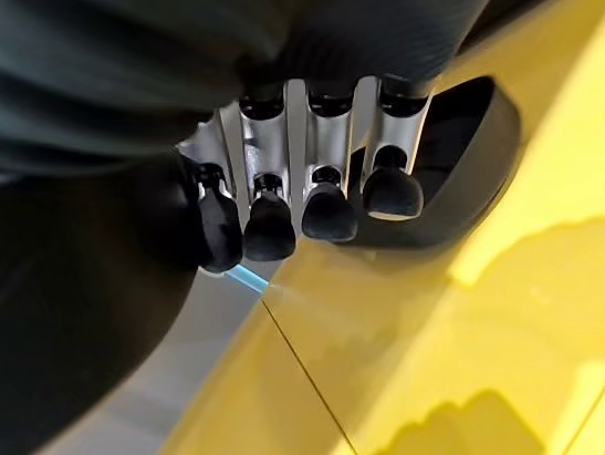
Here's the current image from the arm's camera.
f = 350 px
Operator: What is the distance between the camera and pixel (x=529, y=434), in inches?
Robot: approx. 5.6in
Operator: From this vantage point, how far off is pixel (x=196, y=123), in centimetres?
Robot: approx. 6.3cm
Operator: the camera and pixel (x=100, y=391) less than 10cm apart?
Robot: yes
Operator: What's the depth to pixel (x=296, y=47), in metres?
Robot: approx. 0.063m
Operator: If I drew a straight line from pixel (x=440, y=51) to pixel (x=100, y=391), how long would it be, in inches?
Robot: approx. 3.5in
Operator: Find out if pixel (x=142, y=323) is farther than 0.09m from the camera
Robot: no
